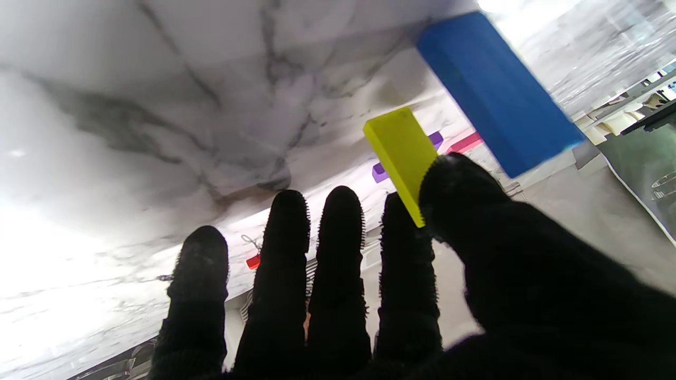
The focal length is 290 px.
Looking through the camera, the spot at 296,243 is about 10.9 cm away.
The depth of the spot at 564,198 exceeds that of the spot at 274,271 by 72.5 cm.
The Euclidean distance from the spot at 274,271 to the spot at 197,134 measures 5.6 cm.
